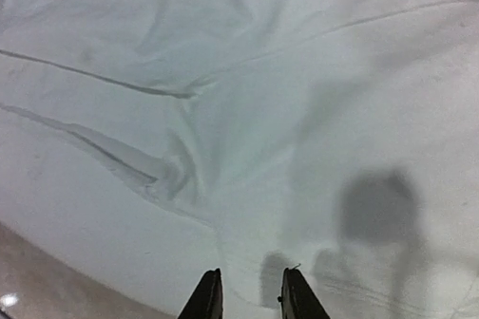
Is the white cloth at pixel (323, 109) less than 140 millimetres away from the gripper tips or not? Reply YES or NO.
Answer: YES
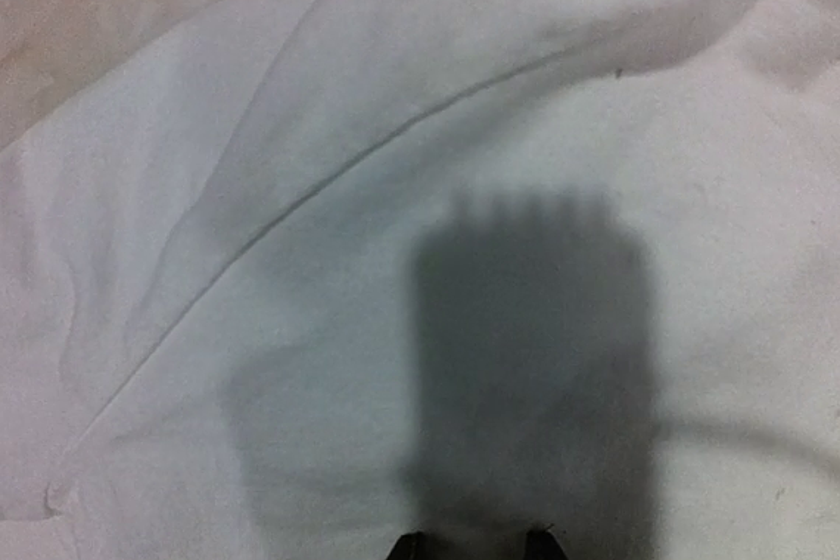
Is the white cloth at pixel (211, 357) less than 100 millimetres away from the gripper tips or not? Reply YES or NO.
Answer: YES
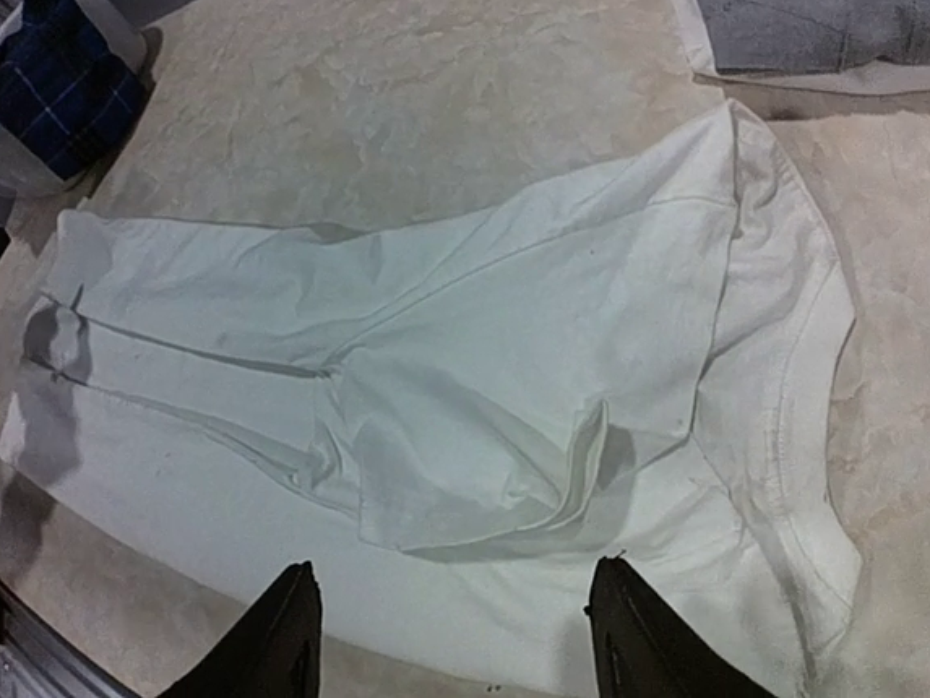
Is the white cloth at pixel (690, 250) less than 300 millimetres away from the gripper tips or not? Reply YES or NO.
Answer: YES
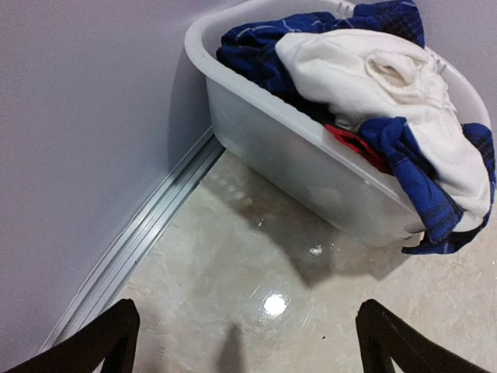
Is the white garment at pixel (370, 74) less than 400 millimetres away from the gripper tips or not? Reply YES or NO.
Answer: YES
